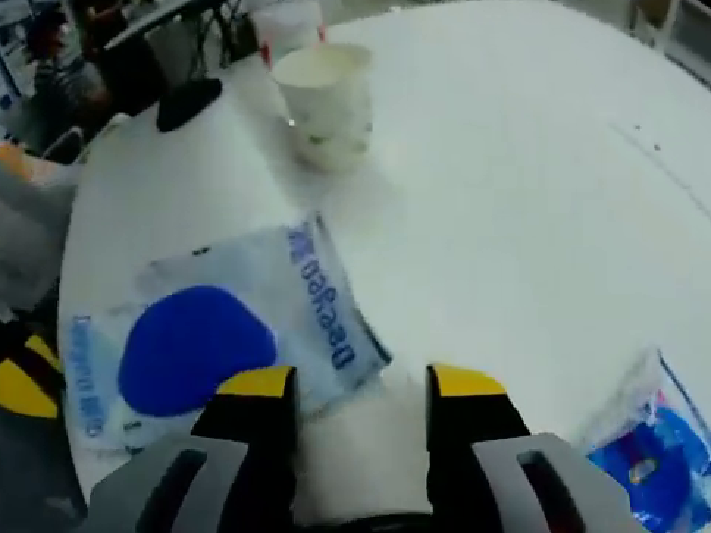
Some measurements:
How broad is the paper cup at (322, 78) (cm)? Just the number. 5.2
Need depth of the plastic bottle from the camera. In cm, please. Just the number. 18.7
